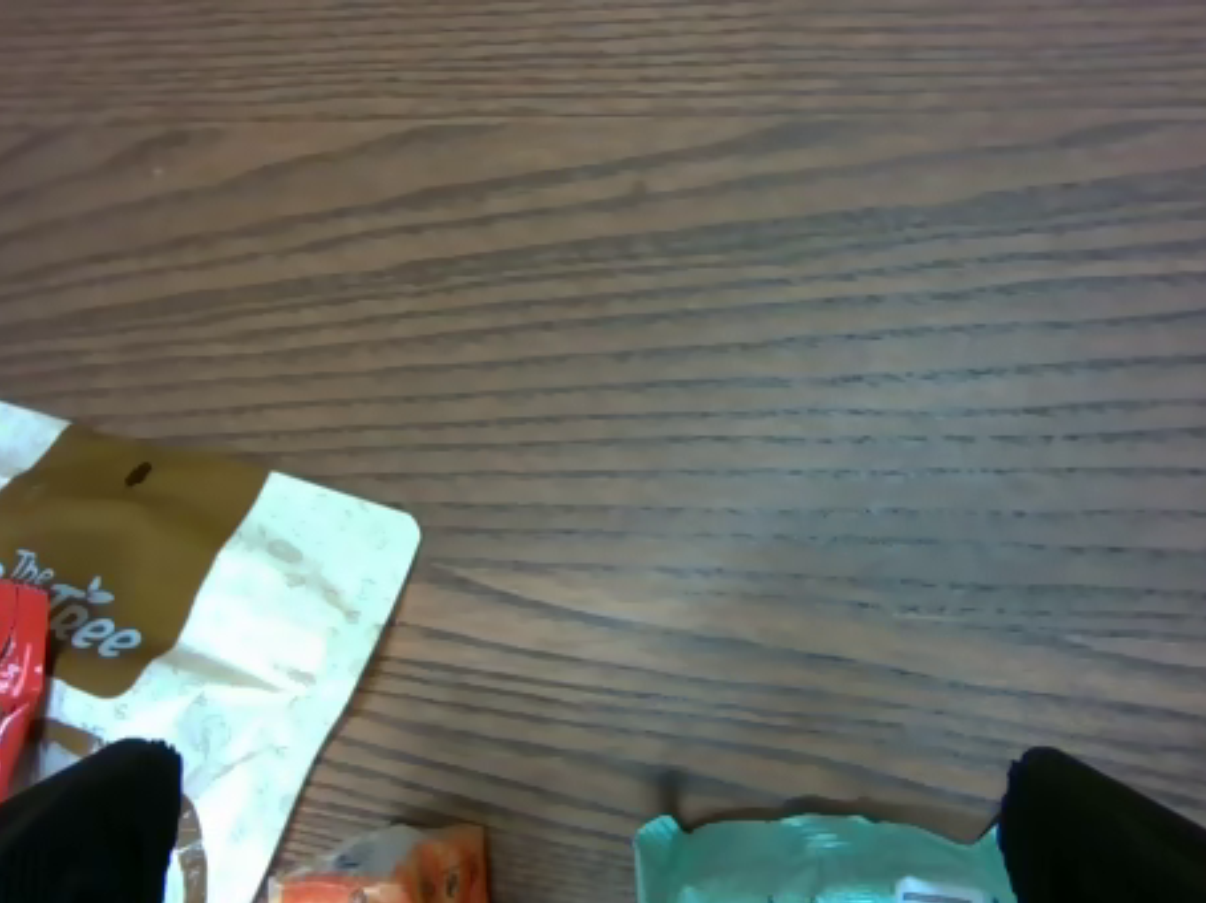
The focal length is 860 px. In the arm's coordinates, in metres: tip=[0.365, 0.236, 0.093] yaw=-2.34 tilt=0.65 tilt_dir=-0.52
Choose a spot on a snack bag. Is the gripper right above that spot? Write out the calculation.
Snack bag: at (394, 899)
Spot straight below the gripper: (678, 718)
Gap right in the image ≈ -0.046 m
Gap up in the image ≈ -0.029 m
Image right, in the arm's axes = (cos(yaw), sin(yaw)) = (cos(-2.34), sin(-2.34)) = (-0.696, -0.718)
Image up, in the arm's axes = (-sin(yaw), cos(yaw)) = (0.718, -0.696)
Move = gap right × image right + gap up × image up = -0.046 × (-0.696, -0.718) + (-0.029) × (0.718, -0.696) = (0.011, 0.053) m
New position = tip + move = (0.365, 0.236) + (0.011, 0.053) = (0.376, 0.289) m
Distance to move = √(0.011² + 0.053²) = 0.054 m
Lined up (within 0.02 m)? 0.054 ≥ 0.02, so no
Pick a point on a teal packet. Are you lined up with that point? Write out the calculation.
Teal packet: at (800, 885)
Spot straight below the gripper: (678, 718)
Gap right in the image ≈ 0.024 m
Gap up in the image ≈ -0.029 m
Image right, in the arm's axes = (cos(yaw), sin(yaw)) = (cos(-2.34), sin(-2.34)) = (-0.696, -0.718)
Image up, in the arm's axes = (-sin(yaw), cos(yaw)) = (0.718, -0.696)
Move = gap right × image right + gap up × image up = 0.024 × (-0.696, -0.718) + (-0.029) × (0.718, -0.696) = (-0.038, 0.003) m
New position = tip + move = (0.365, 0.236) + (-0.038, 0.003) = (0.327, 0.239) m
Distance to move = √((-0.038)² + 0.003²) = 0.038 m
Lined up (within 0.02 m)? 0.038 ≥ 0.02, so no
